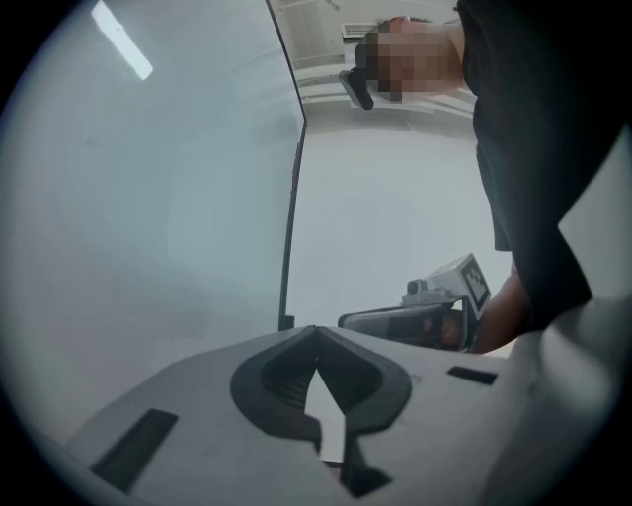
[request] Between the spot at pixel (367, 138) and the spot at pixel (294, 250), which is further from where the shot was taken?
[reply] the spot at pixel (367, 138)
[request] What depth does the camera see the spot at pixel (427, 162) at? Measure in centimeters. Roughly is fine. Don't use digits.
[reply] ninety-nine centimetres
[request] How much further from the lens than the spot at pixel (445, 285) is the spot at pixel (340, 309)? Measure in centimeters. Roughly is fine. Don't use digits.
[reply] sixty-four centimetres
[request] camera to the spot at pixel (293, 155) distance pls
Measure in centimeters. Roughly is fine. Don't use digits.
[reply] thirty-two centimetres
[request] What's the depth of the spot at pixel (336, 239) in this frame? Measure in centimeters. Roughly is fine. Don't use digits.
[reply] ninety centimetres
